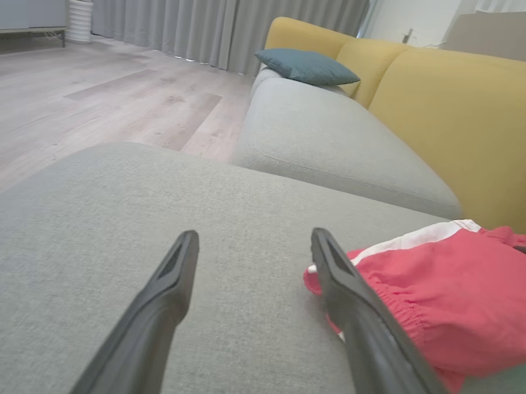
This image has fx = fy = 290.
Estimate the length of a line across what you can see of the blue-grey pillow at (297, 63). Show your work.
Actual span ~ 64.5 cm
Endpoints: (256, 53), (359, 80)
Span in the image = sqrt((359 - 256)**2 + (80 - 53)**2) = 106 px
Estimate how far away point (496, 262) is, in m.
0.272
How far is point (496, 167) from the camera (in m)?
0.661
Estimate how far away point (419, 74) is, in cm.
112.5
